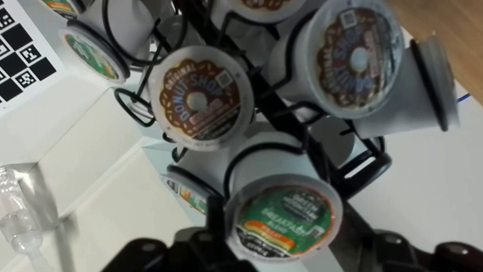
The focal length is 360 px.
[request] Setting something down next to the bottle at (12,219) but not between the bottle at (12,219) and the green-lidded pod, which side of the bottle at (12,219) should it go, left or right?
[reply] left
[request] If you removed whichever of the bottle at (12,219) or the green-lidded pod is further right in the image, which would remain?
[reply] the bottle
[request] If the bottle at (12,219) and the green-lidded pod were towed in a line straight toward the camera, would the green-lidded pod be in front?
[reply] yes
[request] Pulled directly away from the camera, would the green-lidded pod lead the way ahead of the bottle at (12,219)?
[reply] no
